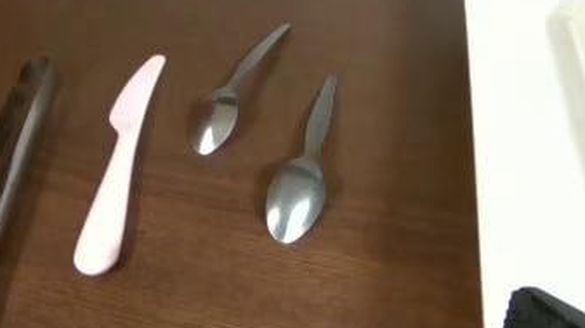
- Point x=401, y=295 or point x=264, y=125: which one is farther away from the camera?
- Point x=264, y=125
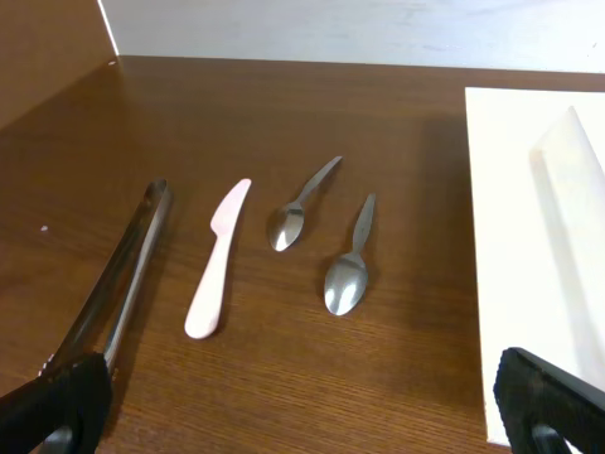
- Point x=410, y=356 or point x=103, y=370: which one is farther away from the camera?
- Point x=410, y=356
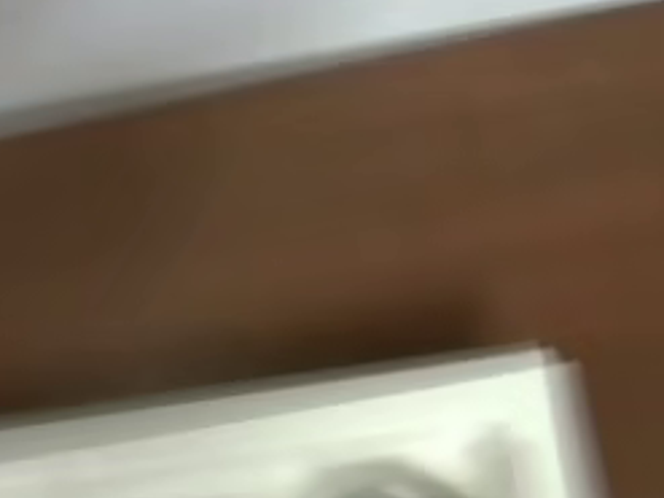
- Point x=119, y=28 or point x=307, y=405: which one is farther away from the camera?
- Point x=119, y=28
